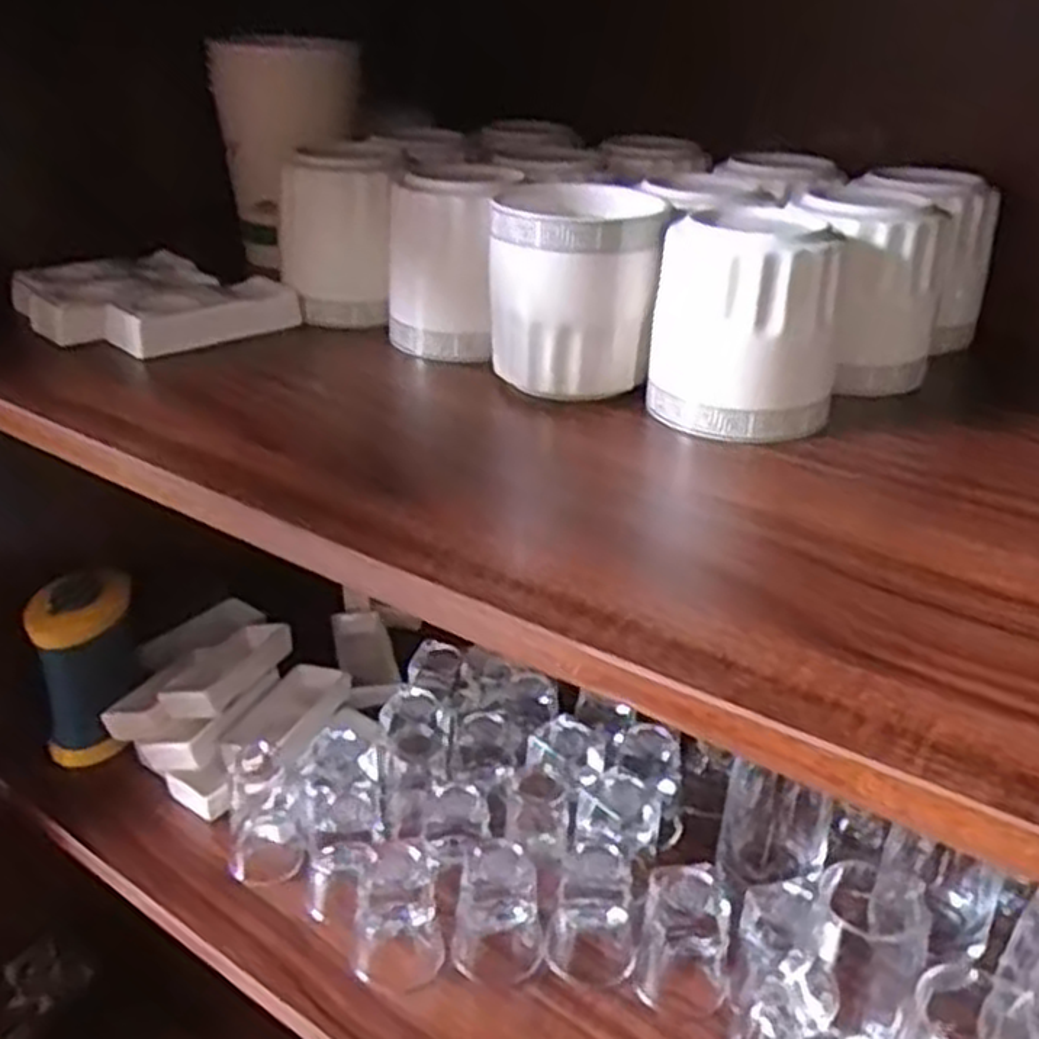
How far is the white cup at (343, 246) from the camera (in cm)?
45.0
